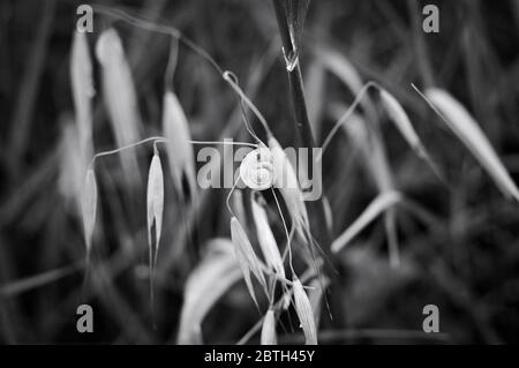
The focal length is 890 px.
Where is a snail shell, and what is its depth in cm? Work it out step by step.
Location: (257, 170)
Edge pixels: (256, 189), (258, 148)
Apparent size = sqrt((258 - 256)^2 + (189 - 148)^2) = 41 px
Actual size ≈ 1.1 cm
Depth = focal length * actual size / apparent size = 890 * 1.1 / 41 = 23.9 cm
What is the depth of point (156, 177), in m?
0.254
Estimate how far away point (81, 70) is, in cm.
29.5
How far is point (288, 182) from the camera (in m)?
0.253
